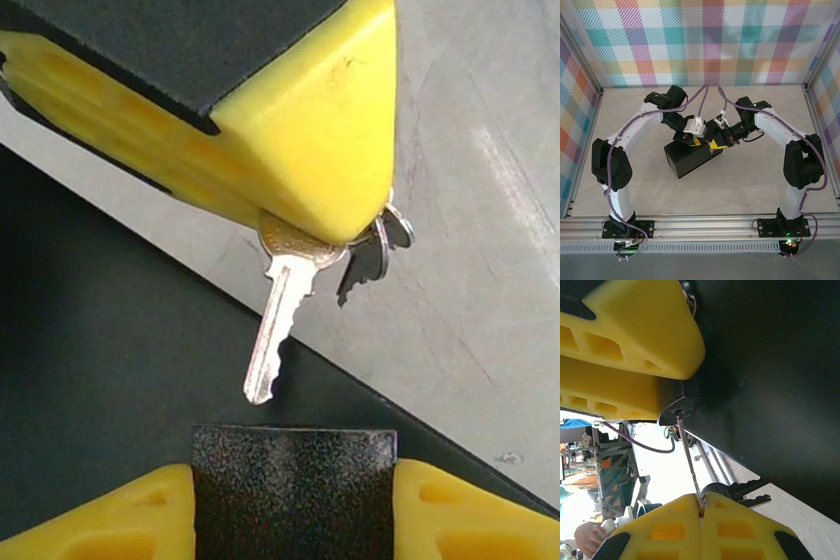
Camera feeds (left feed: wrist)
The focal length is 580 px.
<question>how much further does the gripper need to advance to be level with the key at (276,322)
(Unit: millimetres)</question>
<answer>15</answer>
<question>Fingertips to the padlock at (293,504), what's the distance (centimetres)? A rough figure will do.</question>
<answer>1</answer>
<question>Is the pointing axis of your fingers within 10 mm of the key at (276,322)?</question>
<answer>No</answer>
